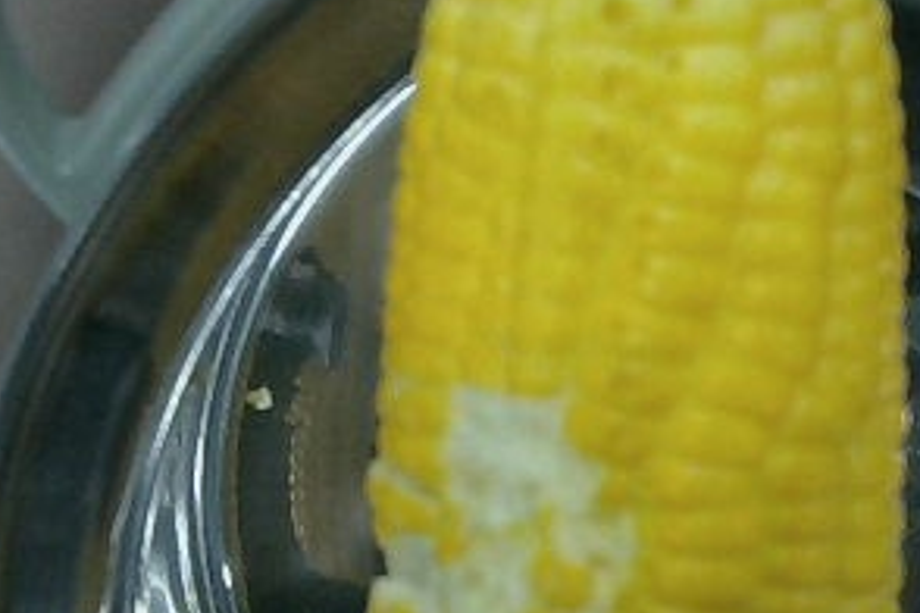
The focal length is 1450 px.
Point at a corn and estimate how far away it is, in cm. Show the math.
Position in the image: (636, 480)
Endpoints: (389, 298), (899, 298)
Span in pixels = 899 - 389 = 510 px
Actual span ≈ 4.5 cm
Depth = focal length * actual span / span in pixels = 1450 * 4.5 / 510 = 12.8 cm
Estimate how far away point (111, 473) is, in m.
0.170
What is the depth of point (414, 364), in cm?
13.1
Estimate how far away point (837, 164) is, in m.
0.120
